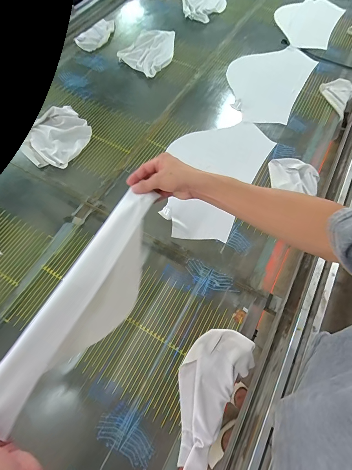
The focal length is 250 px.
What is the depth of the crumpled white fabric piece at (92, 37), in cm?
106.8
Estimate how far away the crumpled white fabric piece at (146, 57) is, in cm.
103.5
